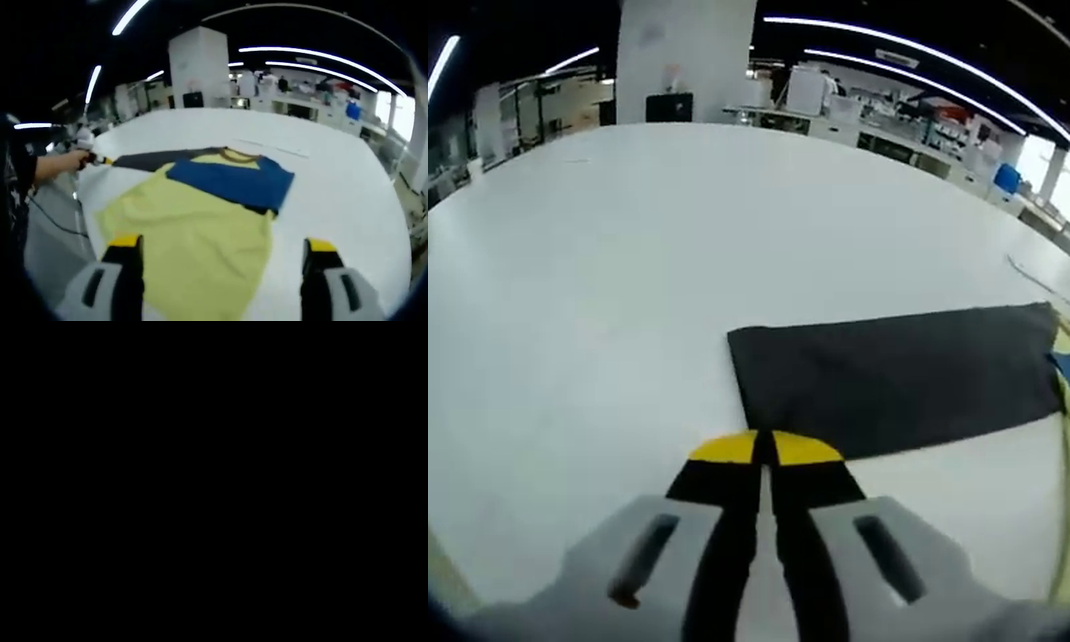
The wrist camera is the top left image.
Question: What's the distance from my viewpoint to the grey sleeve at 160,157? In cm, please.
Answer: 45.2 centimeters.

Question: Need depth of the spot at pixel 239,179 from the camera. In cm, please.
Answer: 32.6 centimeters.

Question: Is the spot at pixel 128,242 more in the foreground than the white pillar at 197,70?
Answer: Yes.

Question: What's the distance from my viewpoint to the spot at pixel 143,176? In cm, please.
Answer: 37.3 centimeters.

Question: How far from the camera would you say the spot at pixel 214,265 is? In cm, please.
Answer: 17.4 centimeters.

Question: Estimate the camera's range to the spot at pixel 178,237. In cm, please.
Answer: 21.4 centimeters.

Question: Length of the straight line joining the spot at pixel 170,165 and the white pillar at 197,70? In cm, please.
Answer: 281.5 centimeters.

